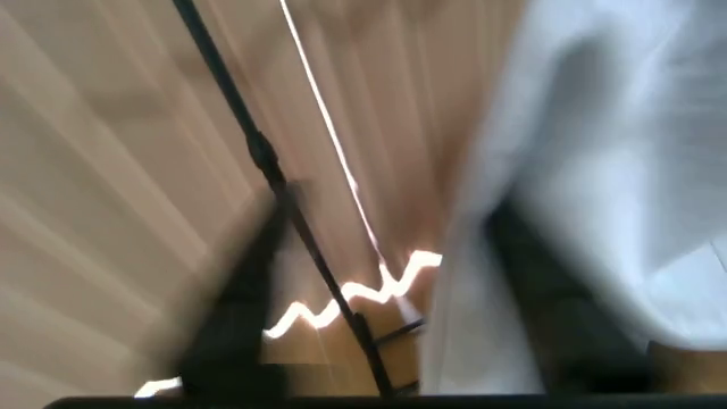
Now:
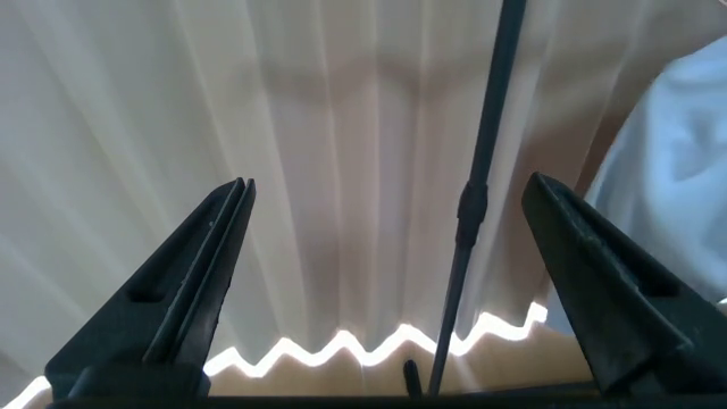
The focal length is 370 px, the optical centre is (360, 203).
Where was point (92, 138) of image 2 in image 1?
out of view
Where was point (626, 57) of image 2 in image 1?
out of view
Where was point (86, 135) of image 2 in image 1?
out of view
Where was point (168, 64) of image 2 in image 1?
out of view
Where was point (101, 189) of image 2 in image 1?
out of view
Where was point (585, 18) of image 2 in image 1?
out of view
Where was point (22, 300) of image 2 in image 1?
out of view
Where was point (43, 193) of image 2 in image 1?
out of view
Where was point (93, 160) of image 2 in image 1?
out of view
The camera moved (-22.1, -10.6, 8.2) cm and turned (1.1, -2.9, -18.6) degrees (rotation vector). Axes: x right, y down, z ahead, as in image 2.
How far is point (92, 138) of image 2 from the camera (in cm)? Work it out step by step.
In image 1: out of view, so can't triangulate
Estimated depth ≈ 55.4 cm
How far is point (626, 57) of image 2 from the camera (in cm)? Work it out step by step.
In image 1: out of view, so can't triangulate
Estimated depth ≈ 55.9 cm
